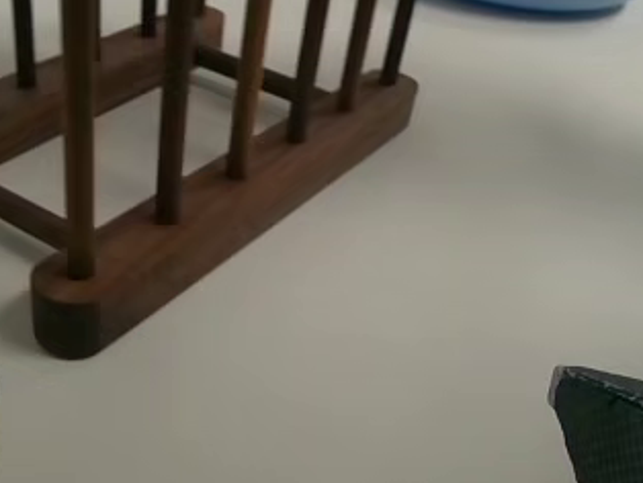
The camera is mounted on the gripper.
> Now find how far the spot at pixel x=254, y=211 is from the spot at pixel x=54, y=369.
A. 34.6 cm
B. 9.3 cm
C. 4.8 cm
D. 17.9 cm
B. 9.3 cm
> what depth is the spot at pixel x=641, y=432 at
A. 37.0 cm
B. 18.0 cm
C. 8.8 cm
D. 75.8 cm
C. 8.8 cm
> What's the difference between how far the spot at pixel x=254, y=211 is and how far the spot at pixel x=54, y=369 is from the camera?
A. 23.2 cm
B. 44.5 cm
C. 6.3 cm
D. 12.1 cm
C. 6.3 cm
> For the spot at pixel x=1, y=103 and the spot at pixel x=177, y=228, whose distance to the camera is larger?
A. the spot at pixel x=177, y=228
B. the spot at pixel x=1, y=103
B. the spot at pixel x=1, y=103
